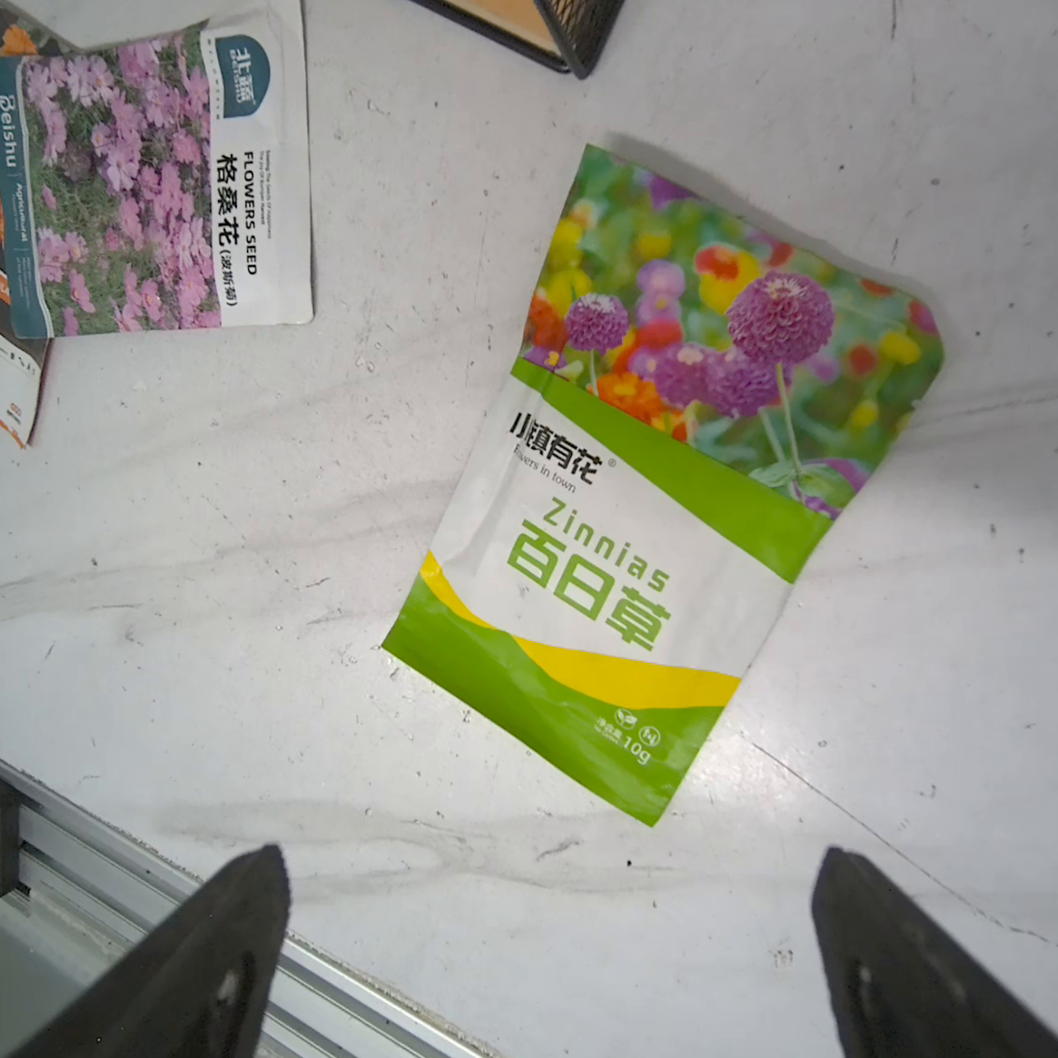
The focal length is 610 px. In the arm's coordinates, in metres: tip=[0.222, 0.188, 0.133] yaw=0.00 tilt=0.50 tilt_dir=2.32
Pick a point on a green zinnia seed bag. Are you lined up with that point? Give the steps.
Green zinnia seed bag: at (645, 523)
Where the gripper would land: (678, 665)
Offset right in the picture ≈ -0.011 m
Offset up in the picture ≈ 0.045 m
Picture right, in the arm's axes = (cos(yaw), sin(yaw)) = (cos(0.00), sin(0.00)) = (1.000, 0.000)
Picture up, in the arm's axes = (-sin(yaw), cos(yaw)) = (0.000, 1.000)
Move = offset right × picture right + offset up × picture up = -0.011 × (1.000, 0.000) + 0.045 × (0.000, 1.000) = (-0.011, 0.045) m
New position = tip + move = (0.222, 0.188) + (-0.011, 0.045) = (0.211, 0.233) m
Distance to move = √((-0.011)² + 0.045²) = 0.046 m
Lined up (within 0.02 m)? 0.046 ≥ 0.02, so no
